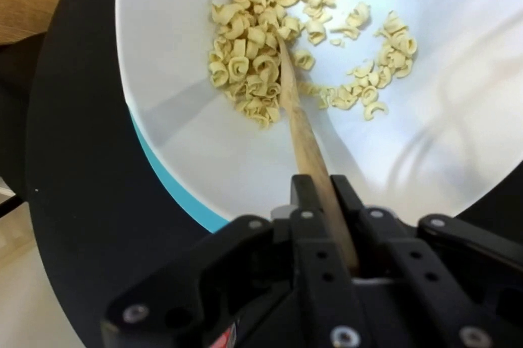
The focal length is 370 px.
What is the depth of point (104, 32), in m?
0.41
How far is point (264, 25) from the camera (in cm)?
33.7
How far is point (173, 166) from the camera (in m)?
0.27
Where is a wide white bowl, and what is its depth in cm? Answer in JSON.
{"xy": [423, 158], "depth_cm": 29.2}
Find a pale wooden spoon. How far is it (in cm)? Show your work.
Pixel: (311, 165)
Edges: (296, 161), (320, 153)
Span in the image = √((320 - 296)² + (161 - 153)²) = 25 px
Physical span ≈ 1.3 cm
Depth = focal length × physical span / span in the image = 370 × 1.3 / 25 = 19.2 cm
